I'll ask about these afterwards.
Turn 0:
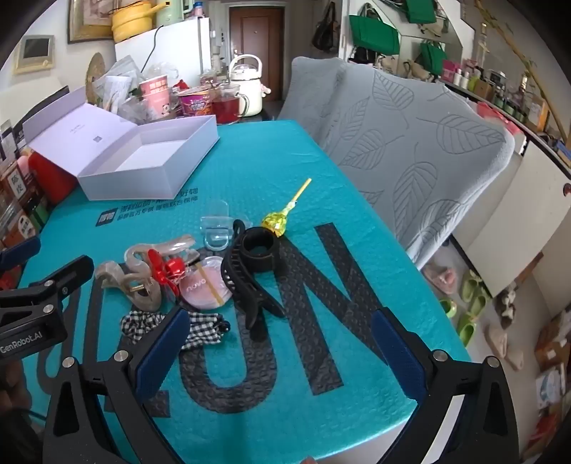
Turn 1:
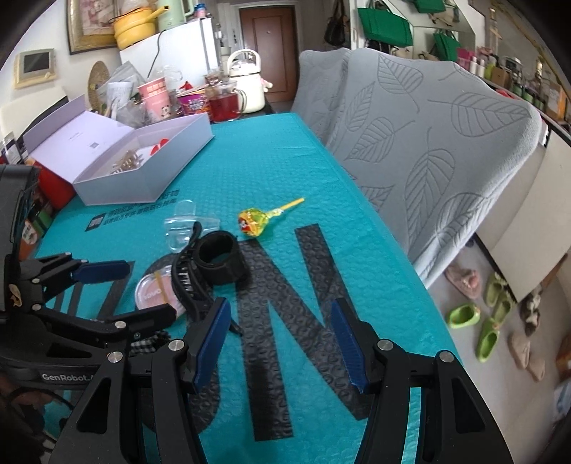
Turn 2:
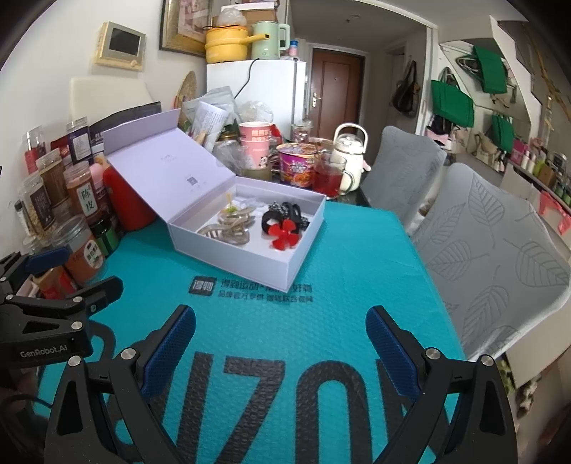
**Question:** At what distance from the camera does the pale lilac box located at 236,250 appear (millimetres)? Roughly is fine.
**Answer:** It's 303 millimetres away.

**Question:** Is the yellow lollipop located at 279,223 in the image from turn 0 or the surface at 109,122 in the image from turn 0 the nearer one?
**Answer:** The yellow lollipop located at 279,223 in the image from turn 0 is closest.

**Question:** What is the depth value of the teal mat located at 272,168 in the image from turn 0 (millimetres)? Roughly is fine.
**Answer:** It's roughly 340 millimetres from the lens.

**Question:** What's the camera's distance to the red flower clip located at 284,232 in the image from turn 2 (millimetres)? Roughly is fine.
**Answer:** 378 millimetres from the camera.

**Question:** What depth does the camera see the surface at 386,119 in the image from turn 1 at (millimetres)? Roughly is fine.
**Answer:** 334 millimetres.

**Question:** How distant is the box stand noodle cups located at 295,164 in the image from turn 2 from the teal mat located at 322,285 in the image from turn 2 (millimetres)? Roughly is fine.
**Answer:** Straight line: 370 millimetres.

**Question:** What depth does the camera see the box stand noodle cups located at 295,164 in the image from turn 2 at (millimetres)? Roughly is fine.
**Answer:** 569 millimetres, roughly.

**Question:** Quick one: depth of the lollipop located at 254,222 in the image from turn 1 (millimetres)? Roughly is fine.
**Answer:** Its depth is about 195 millimetres.

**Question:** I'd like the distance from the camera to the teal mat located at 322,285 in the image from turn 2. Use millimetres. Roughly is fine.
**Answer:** 325 millimetres or so.

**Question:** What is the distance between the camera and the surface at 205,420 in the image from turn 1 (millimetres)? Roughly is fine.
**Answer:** Roughly 104 millimetres.

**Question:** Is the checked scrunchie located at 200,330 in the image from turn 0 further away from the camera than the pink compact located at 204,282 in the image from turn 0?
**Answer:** No.

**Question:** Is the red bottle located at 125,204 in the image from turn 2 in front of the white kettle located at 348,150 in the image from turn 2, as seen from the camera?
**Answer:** Yes.

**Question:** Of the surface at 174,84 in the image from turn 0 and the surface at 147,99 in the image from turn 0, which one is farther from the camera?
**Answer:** The surface at 174,84 in the image from turn 0 lies farther out.

